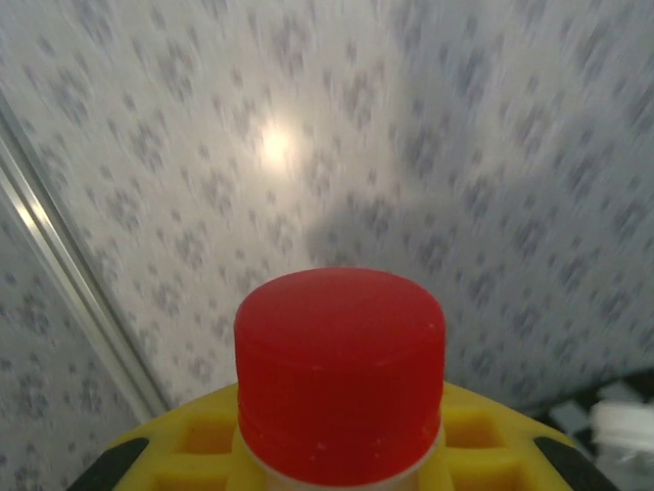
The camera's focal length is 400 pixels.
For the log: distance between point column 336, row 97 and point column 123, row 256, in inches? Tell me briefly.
Point column 336, row 97 and point column 123, row 256 sit about 13 inches from each other.
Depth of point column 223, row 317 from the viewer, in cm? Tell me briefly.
Point column 223, row 317 is at a depth of 54 centimeters.
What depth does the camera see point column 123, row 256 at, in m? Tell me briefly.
The range from the camera to point column 123, row 256 is 0.50 meters.
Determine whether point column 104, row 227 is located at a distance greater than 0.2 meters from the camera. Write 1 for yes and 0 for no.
1
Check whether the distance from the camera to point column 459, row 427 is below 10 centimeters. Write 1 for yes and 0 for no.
1
